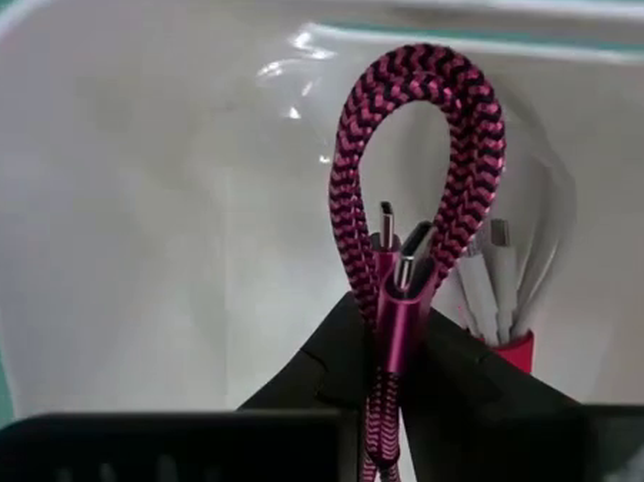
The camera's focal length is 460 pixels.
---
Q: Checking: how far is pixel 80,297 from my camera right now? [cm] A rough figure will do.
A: 17cm from the camera.
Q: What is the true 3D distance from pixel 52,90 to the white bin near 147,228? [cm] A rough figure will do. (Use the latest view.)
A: Estimated: 5cm.
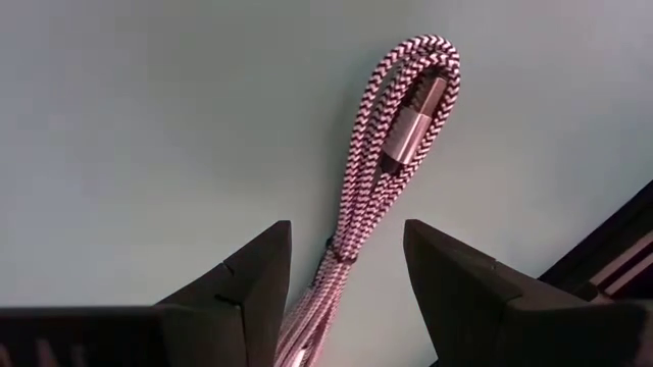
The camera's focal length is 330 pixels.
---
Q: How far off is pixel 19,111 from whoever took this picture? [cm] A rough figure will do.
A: I'd say 12cm.
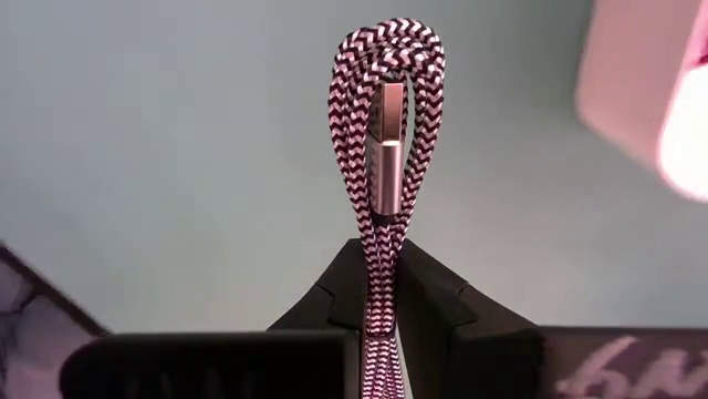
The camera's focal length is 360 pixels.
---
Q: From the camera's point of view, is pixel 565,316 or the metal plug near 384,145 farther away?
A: That's pixel 565,316.
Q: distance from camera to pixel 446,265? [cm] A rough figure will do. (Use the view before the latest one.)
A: I'd estimate 8cm.
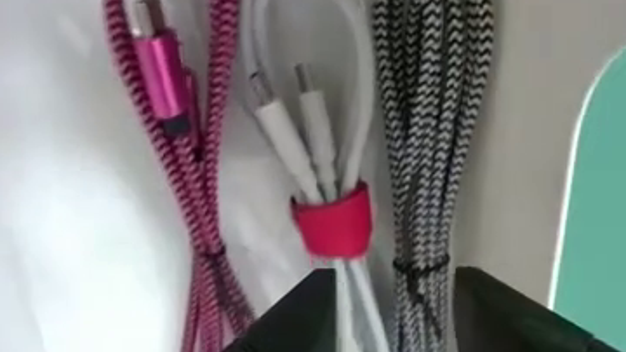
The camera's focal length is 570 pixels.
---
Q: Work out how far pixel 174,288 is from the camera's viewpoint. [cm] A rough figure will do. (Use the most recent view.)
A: The camera is 17cm from pixel 174,288.
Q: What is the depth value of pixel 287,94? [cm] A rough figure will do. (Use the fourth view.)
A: Pixel 287,94 sits about 15cm away.
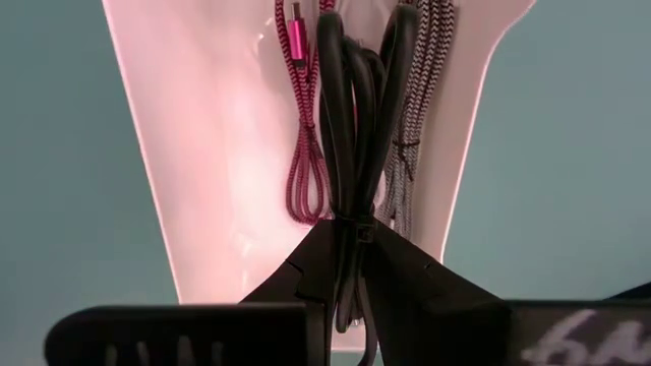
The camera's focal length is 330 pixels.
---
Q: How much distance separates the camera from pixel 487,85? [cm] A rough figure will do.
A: Somewhere near 20cm.
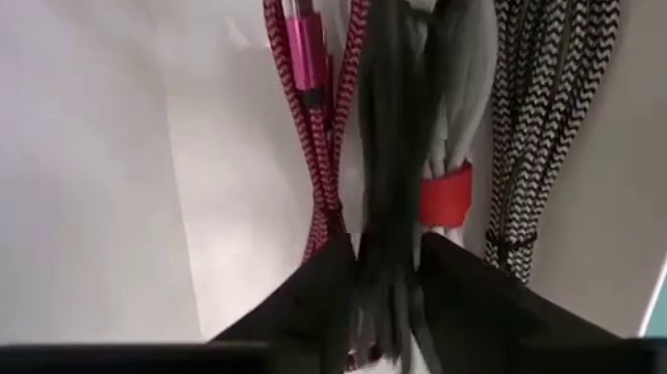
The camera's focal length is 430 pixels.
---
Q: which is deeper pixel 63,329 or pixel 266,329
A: Pixel 63,329, I'd say.
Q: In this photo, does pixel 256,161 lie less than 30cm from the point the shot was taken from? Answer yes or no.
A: Yes.
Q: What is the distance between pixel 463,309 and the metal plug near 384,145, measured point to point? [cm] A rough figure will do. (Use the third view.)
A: That's roughly 4cm.
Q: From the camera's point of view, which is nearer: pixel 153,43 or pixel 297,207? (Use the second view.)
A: Pixel 153,43, I think.
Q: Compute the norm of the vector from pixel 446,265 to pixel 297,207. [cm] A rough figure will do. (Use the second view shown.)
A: Roughly 8cm.
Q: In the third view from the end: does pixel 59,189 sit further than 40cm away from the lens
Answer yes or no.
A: No.
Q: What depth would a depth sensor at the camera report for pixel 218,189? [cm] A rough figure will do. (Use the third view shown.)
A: 24cm, roughly.
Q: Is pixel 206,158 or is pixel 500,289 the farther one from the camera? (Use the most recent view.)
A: pixel 206,158
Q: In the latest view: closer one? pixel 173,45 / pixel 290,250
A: It's pixel 173,45.
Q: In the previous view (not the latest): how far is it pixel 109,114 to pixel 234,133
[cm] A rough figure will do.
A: That's roughly 8cm.
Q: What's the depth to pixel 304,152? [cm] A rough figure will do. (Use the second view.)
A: Approximately 14cm.
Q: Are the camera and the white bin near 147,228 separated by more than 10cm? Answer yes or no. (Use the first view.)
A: Yes.
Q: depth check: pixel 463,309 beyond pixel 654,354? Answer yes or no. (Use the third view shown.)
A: Yes.
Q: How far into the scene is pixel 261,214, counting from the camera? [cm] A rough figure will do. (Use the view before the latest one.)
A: Somewhere near 24cm.
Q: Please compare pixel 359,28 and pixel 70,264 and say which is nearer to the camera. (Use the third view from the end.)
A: Pixel 359,28 is closest.
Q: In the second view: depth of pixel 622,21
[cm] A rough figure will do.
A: Around 12cm.
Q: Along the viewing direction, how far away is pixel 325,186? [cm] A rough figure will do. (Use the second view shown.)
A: The depth is 15cm.
